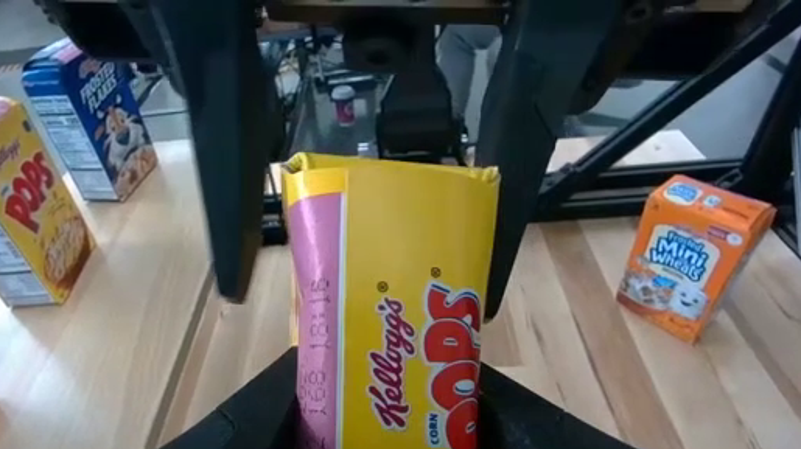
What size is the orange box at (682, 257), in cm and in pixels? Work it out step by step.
True span ≈ 12.8 cm
Edges: (647, 319), (721, 190)
Span in pixels = √((721 − 647)² + (319 − 190)²) = 149 px
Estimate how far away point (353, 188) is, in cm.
7.8
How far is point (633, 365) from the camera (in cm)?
42.9
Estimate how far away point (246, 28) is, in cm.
10.6
